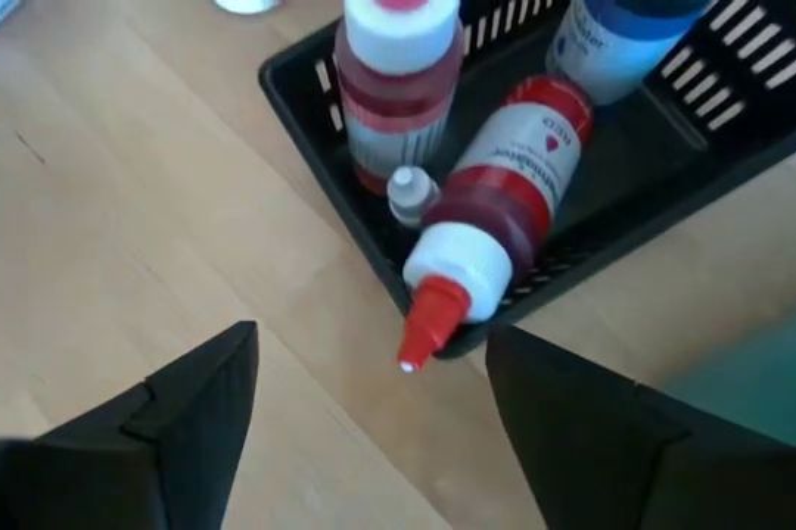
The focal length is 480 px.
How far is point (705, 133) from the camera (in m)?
0.188
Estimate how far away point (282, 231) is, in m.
0.201
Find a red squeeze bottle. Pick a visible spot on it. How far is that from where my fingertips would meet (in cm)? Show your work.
Where the fingertips would meet: pixel (378, 343), depth ≈ 10.9 cm
Red squeeze bottle: pixel (487, 223), depth ≈ 13.4 cm
Ahead = object depth − fingertip depth = 13.4 − 10.9 = 2.5 cm
Right of the fingertips ≈ 3.3 cm
Down from the fingertips ≈ -2.9 cm
Straight-line distance = √(ahead² + right² + down²) = √(2.5² + 3.3² + (-2.9)²) = 5.1 cm
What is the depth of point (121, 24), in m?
0.234
